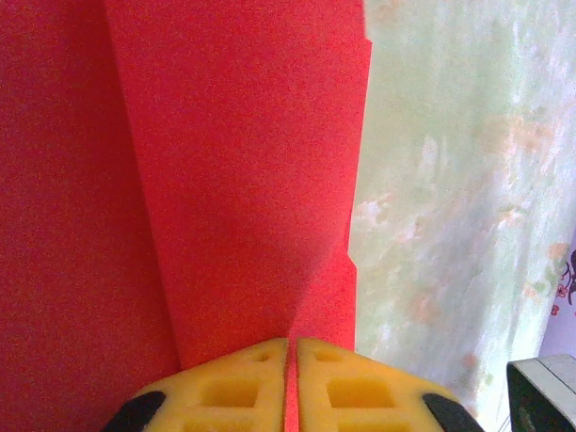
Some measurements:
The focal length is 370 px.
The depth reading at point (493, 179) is 0.193 metres.
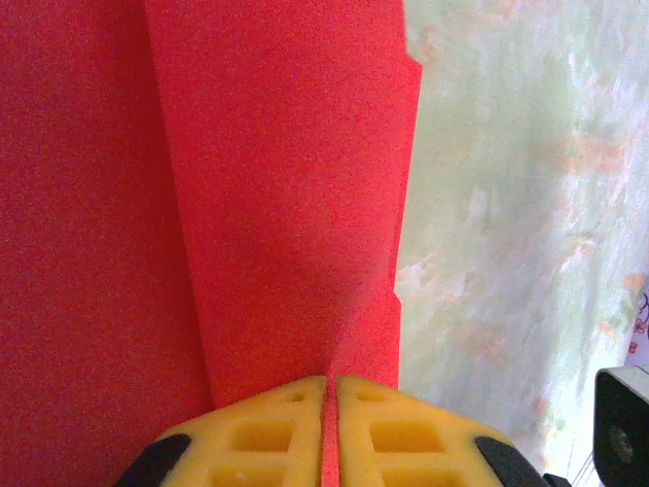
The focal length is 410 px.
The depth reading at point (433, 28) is 0.098 metres.
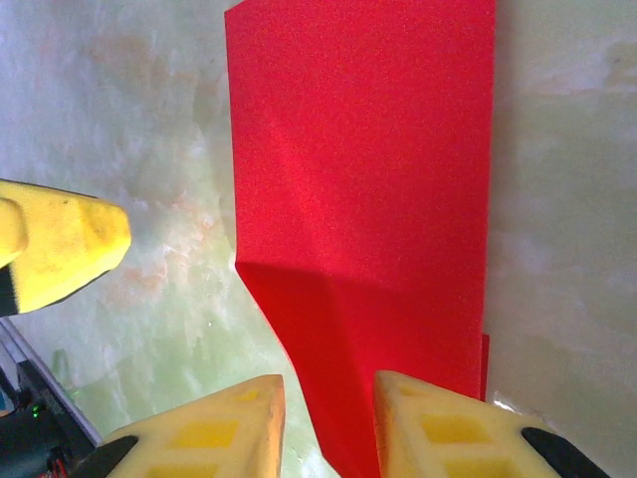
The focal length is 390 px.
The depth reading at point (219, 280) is 0.170 metres.
